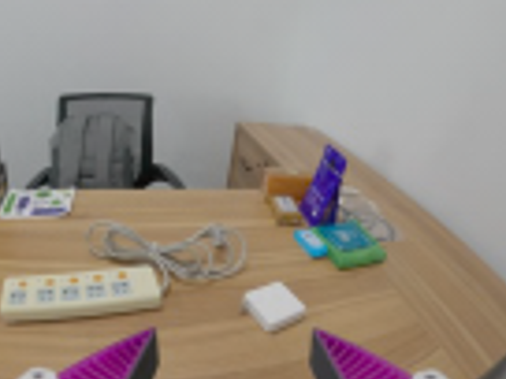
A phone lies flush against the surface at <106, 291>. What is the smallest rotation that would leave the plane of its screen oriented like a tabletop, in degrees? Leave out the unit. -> 1
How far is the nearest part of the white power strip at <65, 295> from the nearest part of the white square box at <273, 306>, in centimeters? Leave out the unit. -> 13.0
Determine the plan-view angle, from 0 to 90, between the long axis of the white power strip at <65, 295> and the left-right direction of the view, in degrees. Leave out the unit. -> 25
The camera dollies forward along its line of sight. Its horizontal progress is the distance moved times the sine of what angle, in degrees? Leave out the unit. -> 65
